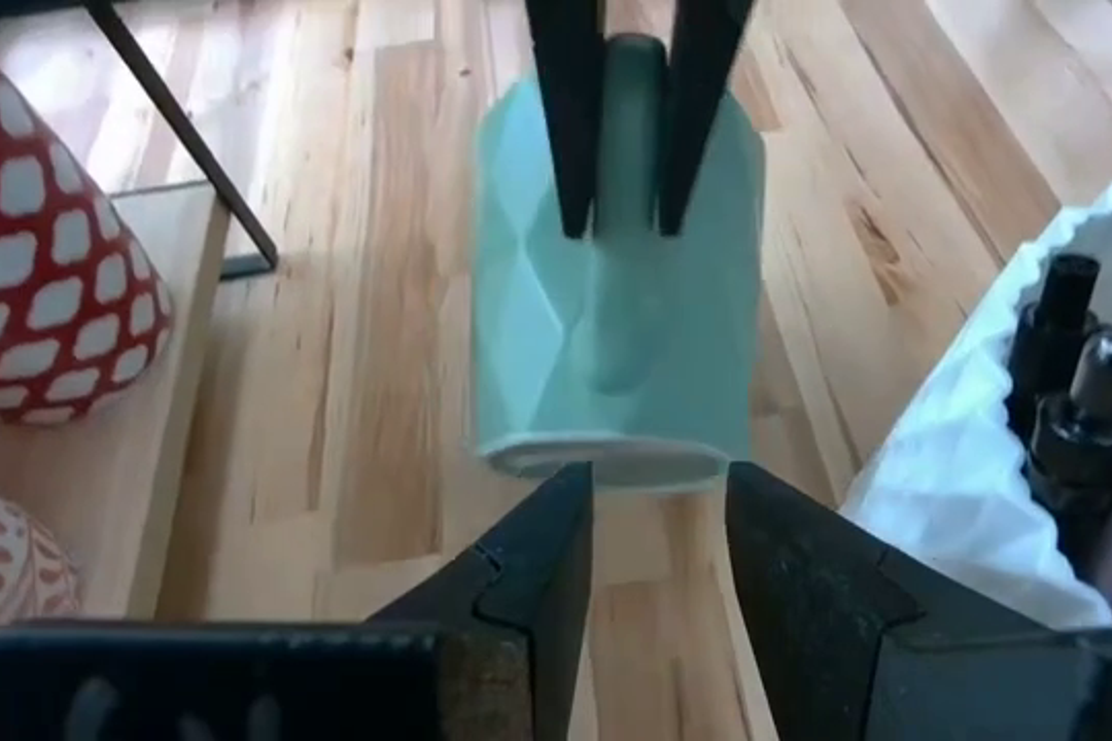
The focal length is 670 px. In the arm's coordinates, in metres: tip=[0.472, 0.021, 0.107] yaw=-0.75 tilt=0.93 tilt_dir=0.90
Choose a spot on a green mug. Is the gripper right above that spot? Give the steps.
Green mug: at (614, 289)
Spot straight below the gripper: (679, 639)
Error right in the image ≈ -0.009 m
Error up in the image ≈ 0.045 m
Image right, in the arm's axes = (cos(yaw), sin(yaw)) = (cos(-0.75), sin(-0.75)) = (0.732, -0.682)
Image up, in the arm's axes = (-sin(yaw), cos(yaw)) = (0.682, 0.732)
Move = error right × image right + error up × image up = -0.009 × (0.732, -0.682) + 0.045 × (0.682, 0.732) = (0.024, 0.039) m
Target = tip + move = (0.472, 0.021) + (0.024, 0.039) = (0.496, 0.060) m
Length of the move = √(0.024² + 0.039²) = 0.046 m
Lined up (within 0.02 m)? 0.046 ≥ 0.02, so no
